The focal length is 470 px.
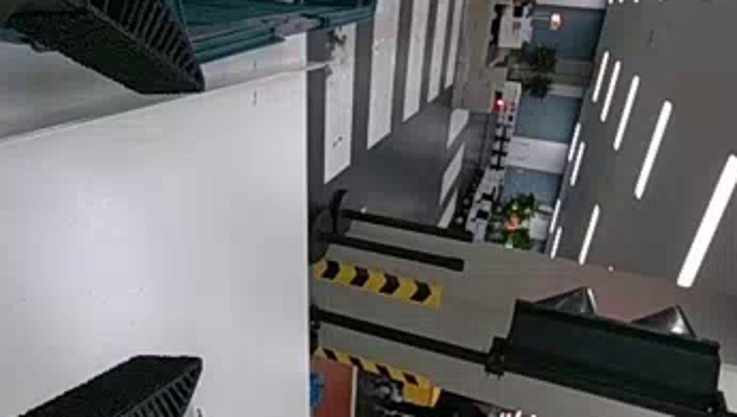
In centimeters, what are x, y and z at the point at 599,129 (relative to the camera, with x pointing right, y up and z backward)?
(505.5, 173.1, -1008.7)

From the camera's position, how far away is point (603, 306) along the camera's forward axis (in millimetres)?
2622

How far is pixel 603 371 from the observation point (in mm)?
1684

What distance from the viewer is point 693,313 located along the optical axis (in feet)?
8.448

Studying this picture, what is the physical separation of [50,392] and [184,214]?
0.200m

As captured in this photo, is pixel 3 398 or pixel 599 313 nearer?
pixel 3 398

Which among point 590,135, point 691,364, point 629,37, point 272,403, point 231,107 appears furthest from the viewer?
point 590,135

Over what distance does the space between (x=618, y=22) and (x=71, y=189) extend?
12595 mm

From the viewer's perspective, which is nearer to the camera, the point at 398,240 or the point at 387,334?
the point at 387,334

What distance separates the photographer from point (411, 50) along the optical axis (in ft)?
13.176

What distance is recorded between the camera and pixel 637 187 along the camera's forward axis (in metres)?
6.166

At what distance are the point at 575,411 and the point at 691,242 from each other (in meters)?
2.420

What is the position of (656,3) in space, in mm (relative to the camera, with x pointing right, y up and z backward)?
(4586, 3265, -7340)

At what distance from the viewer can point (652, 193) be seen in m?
5.442

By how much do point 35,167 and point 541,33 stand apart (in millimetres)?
15340

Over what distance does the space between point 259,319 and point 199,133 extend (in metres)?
0.320

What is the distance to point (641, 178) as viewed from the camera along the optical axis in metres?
5.960

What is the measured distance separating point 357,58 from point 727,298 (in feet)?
8.806

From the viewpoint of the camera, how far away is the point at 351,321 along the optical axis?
192.7cm

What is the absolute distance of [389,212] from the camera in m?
4.461

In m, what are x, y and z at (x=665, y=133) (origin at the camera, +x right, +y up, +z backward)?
(3.550, 0.894, -5.473)

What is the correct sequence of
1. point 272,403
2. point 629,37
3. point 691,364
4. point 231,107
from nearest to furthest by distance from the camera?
1. point 231,107
2. point 272,403
3. point 691,364
4. point 629,37

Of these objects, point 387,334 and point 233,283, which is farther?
point 387,334
